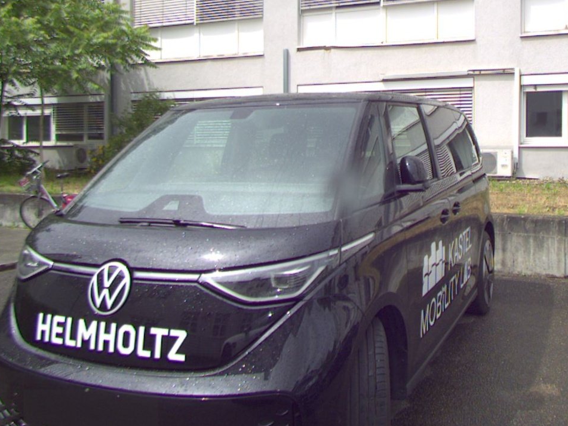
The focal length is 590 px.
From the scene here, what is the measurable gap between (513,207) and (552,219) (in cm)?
84

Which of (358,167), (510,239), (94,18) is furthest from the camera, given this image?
(94,18)

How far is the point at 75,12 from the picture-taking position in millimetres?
13638

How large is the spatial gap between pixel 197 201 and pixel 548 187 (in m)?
8.52

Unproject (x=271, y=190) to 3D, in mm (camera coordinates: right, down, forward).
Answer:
(-87, -175, 4703)

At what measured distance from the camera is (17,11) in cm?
1277

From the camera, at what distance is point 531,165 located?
460 inches

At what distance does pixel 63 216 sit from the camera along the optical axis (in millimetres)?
3382

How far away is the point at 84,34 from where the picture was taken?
1221 cm

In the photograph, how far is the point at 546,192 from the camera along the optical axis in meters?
9.30

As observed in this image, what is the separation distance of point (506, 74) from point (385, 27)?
9.76 ft

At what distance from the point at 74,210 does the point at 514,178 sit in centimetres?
961

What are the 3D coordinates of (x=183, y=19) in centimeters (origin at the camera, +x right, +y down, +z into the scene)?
(-266, -495, 1573)

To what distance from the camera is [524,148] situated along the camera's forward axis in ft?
38.4

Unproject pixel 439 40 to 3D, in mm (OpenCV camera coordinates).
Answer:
(3393, -3605, 12327)

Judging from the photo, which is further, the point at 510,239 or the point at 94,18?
the point at 94,18

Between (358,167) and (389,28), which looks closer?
(358,167)

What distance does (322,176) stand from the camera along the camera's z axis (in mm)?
5285

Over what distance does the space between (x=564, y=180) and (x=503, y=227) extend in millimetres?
4582

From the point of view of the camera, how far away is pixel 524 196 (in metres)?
8.61

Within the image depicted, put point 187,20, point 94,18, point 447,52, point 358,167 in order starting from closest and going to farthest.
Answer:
point 358,167, point 447,52, point 94,18, point 187,20

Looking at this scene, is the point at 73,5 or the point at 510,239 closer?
the point at 510,239

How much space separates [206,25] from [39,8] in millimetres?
4000
